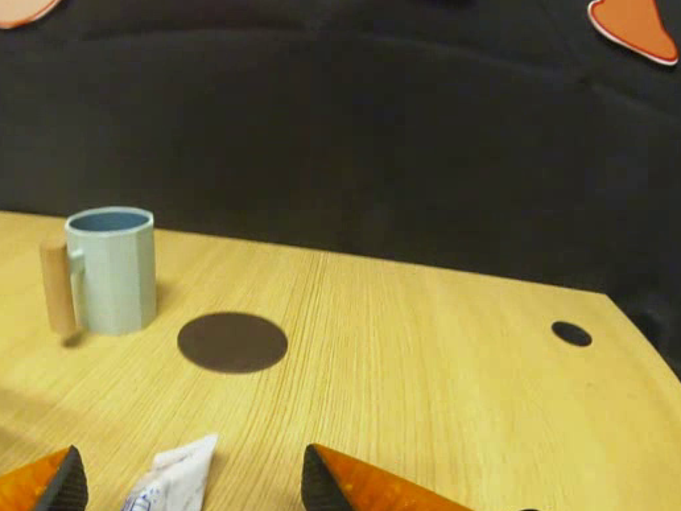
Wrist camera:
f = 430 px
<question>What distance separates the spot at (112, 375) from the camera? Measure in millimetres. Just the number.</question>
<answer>274</answer>
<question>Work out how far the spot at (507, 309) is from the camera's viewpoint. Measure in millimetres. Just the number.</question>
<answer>489</answer>
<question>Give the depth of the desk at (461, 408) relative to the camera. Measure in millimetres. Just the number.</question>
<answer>311</answer>
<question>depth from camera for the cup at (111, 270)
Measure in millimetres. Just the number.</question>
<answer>295</answer>
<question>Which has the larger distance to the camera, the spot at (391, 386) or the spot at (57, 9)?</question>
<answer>spot at (57, 9)</answer>
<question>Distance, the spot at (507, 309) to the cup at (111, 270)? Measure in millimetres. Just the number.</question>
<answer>438</answer>
